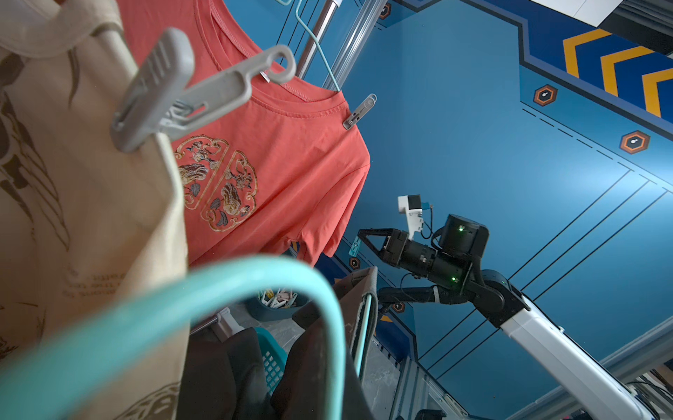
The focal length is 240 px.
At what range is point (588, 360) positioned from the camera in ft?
1.132

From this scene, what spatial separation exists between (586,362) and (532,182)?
394 millimetres

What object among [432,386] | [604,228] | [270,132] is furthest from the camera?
[432,386]

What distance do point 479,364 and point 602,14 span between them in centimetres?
85.7

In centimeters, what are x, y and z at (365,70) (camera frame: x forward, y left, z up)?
(76.4, -11.8, 41.4)

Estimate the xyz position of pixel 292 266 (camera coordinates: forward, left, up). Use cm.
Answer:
(6.8, 1.1, -1.6)

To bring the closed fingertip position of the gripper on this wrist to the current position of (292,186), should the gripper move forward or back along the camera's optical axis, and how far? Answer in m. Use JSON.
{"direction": "forward", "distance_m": 0.282}

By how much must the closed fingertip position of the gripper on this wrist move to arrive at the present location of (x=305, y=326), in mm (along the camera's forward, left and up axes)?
(68, 17, -28)

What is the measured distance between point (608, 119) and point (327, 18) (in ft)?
2.138

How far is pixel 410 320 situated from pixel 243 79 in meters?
0.854

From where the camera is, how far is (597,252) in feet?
1.796

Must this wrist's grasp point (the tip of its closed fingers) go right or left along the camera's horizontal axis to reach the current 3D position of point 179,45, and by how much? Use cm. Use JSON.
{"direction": "left", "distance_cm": 4.4}

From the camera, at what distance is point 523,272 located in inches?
24.32

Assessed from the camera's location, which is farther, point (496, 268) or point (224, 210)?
point (496, 268)

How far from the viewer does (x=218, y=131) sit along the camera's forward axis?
0.340m

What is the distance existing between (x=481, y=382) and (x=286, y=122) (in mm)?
869

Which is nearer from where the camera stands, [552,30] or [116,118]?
[116,118]

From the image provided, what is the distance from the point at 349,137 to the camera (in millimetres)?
352

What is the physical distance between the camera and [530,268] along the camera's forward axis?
24.01 inches

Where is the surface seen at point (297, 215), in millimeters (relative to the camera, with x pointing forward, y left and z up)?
(408, 55, -16)

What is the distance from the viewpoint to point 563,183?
565 mm

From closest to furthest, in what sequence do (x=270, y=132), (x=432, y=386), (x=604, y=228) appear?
1. (x=270, y=132)
2. (x=604, y=228)
3. (x=432, y=386)

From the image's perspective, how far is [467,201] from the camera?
2.180ft

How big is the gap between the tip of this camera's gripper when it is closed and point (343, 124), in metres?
0.303

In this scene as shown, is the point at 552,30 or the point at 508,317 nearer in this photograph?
the point at 508,317

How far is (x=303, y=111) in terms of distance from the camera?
33.3cm

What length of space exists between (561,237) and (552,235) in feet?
0.057
